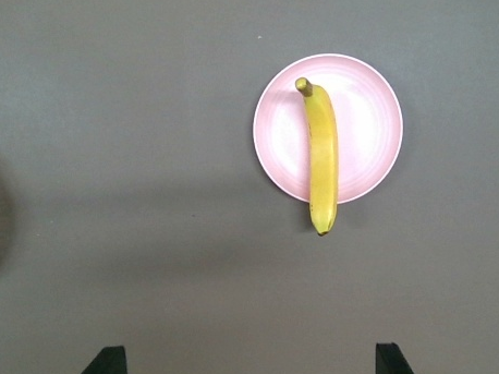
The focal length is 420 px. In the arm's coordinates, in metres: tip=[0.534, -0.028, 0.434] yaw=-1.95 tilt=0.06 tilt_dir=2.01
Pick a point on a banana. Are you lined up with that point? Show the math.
Banana: at (318, 106)
Spot straight below the gripper: (281, 190)
Gap right in the picture: about 0.048 m
Gap up in the picture: about 0.112 m
Picture right, in the arm's axes = (cos(yaw), sin(yaw)) = (cos(-1.95), sin(-1.95)) = (-0.370, -0.929)
Picture up, in the arm's axes = (-sin(yaw), cos(yaw)) = (0.929, -0.370)
Move = gap right * picture right + gap up * picture up = 0.048 * (-0.370, -0.929) + 0.112 * (0.929, -0.370) = (0.086, -0.086) m
New position = tip + move = (0.534, -0.028) + (0.086, -0.086) = (0.620, -0.114) m
Distance to move = sqrt(0.086^2 + (-0.086)^2) = 0.122 m
Lined up (within 0.02 m)? 0.122 >= 0.02, so no
